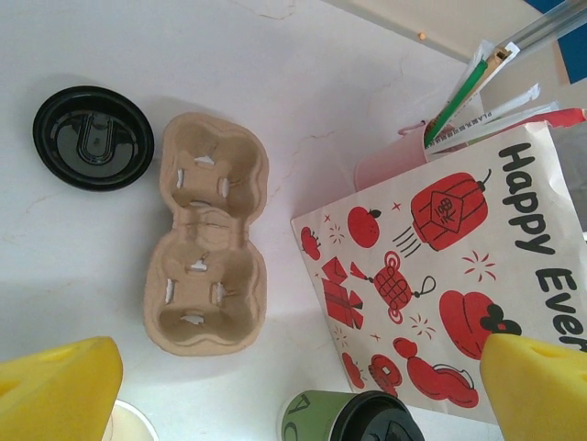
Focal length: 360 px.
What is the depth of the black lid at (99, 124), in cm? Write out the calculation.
True size ≈ 8.9 cm
Edge pixels: (70, 184), (116, 92)
Size in the image = sqrt((116 - 70)^2 + (184 - 92)^2) = 103 px
Distance from the camera = focal length * true size / size in the image = 360 * 8.9 / 103 = 31.1 cm
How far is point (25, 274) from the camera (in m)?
0.272
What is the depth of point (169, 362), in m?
0.311
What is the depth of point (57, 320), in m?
0.276
